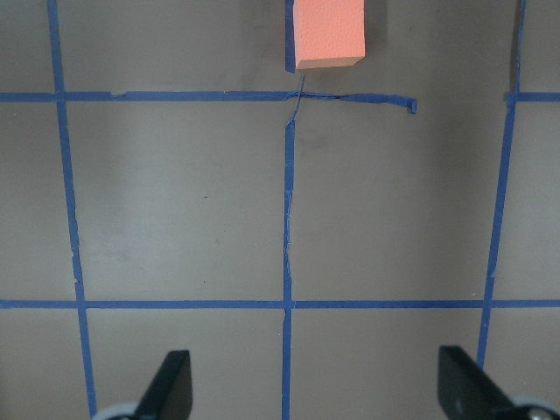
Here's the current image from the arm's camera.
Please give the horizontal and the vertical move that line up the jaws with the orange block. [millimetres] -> Right by 30 mm, then up by 186 mm
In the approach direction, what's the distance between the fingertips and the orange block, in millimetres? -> 225 mm
